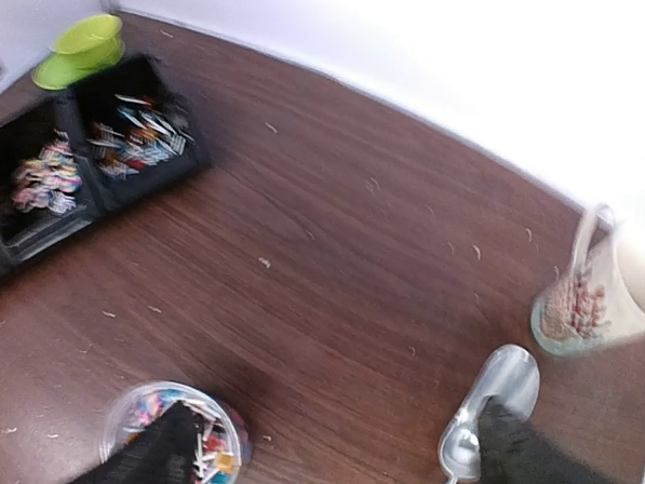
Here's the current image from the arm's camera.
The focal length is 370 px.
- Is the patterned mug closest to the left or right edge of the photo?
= right
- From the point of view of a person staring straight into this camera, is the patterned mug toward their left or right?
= left
